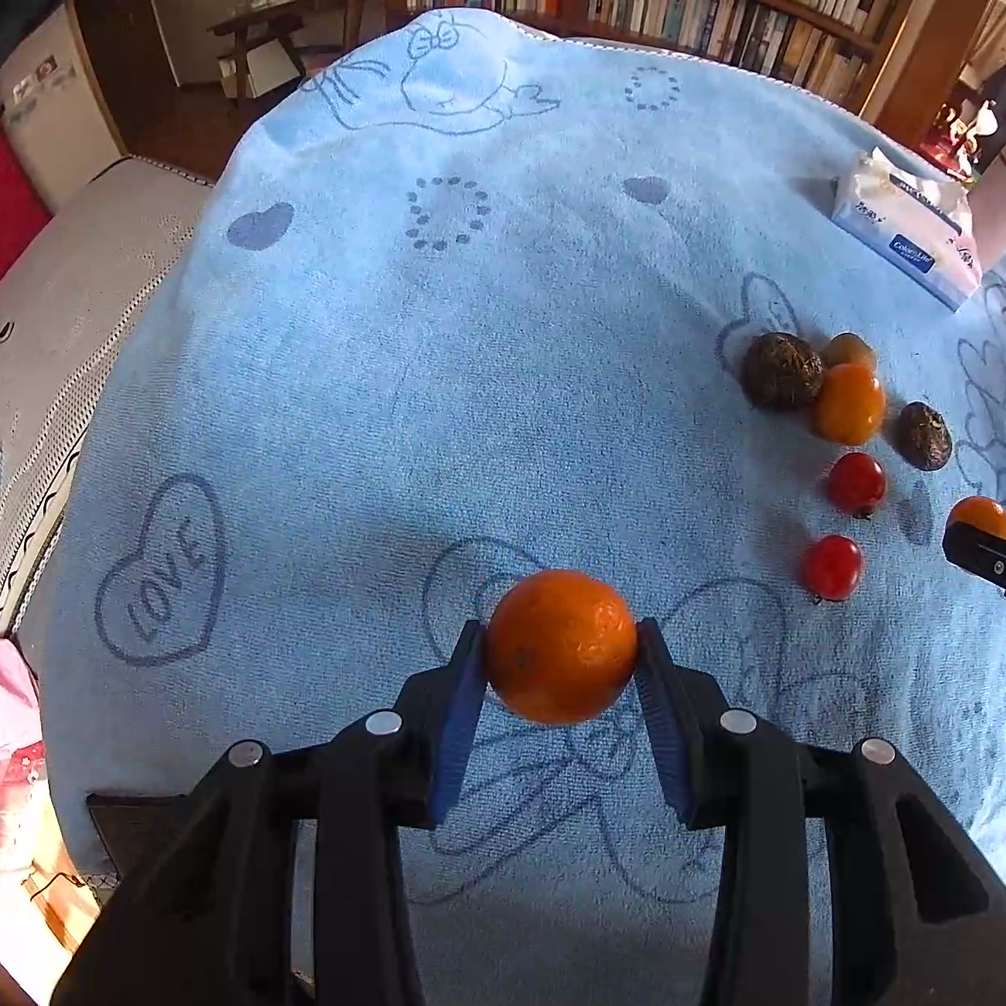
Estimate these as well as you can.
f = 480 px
Explaining to a person looking back at the camera: is the tissue pack on their left or right relative to the orange near <562, 641>?

left

If a waterline drawn on the image rose steadily from its bottom edge, which of the tissue pack or the orange near <562, 641> would it reach last?

the tissue pack

If a printed copy of the photo were rotated by 180 degrees once, where would the tissue pack be, left or right?

left

If a depth cutoff kept only the closer of the orange near <562, 641> and the tissue pack, would the orange near <562, 641> be kept?

yes

Moving the tissue pack and the orange near <562, 641> only sideways so that one eclipses the other as seen from the camera, which gets eclipsed, the tissue pack or the orange near <562, 641>?

the tissue pack

